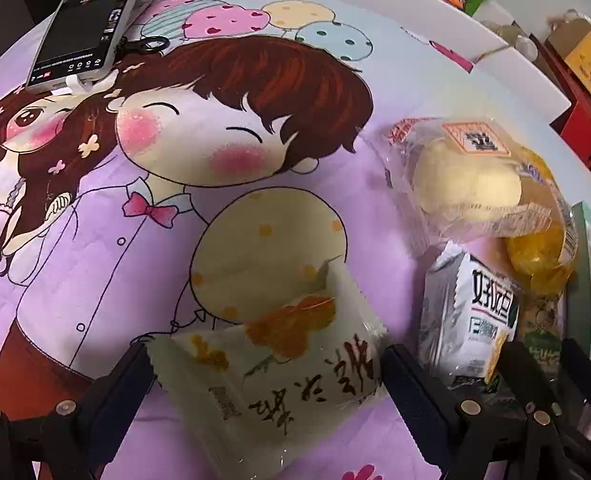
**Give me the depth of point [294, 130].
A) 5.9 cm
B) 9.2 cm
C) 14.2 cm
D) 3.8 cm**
C) 14.2 cm

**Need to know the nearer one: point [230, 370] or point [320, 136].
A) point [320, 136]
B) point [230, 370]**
B) point [230, 370]

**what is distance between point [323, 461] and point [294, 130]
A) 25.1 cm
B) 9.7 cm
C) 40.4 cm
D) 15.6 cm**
D) 15.6 cm

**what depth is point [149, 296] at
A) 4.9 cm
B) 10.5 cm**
B) 10.5 cm

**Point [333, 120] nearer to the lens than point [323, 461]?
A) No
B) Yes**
A) No

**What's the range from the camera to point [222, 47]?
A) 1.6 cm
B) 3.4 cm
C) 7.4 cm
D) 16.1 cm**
D) 16.1 cm

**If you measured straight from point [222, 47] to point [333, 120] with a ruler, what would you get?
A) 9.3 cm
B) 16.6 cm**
A) 9.3 cm

